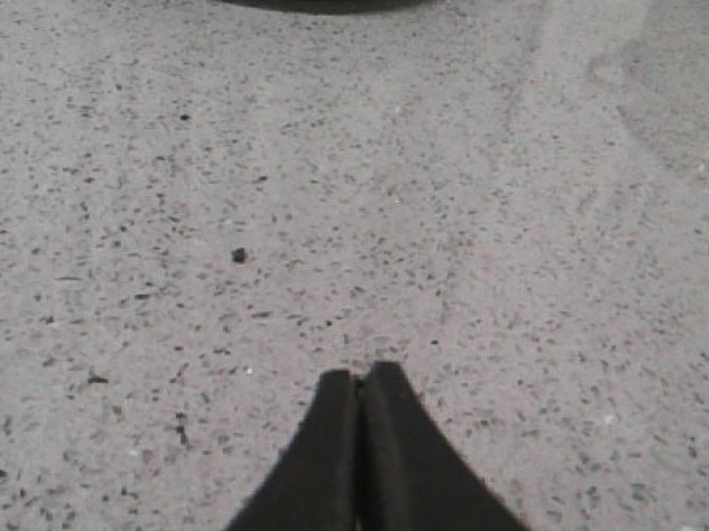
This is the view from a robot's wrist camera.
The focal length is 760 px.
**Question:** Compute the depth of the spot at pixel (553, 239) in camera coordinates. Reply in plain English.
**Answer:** Maybe 22.6 cm.

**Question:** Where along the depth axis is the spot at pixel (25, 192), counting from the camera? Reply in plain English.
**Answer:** 20.6 cm, roughly.

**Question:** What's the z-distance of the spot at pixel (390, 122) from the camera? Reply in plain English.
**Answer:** 26.3 cm or so.

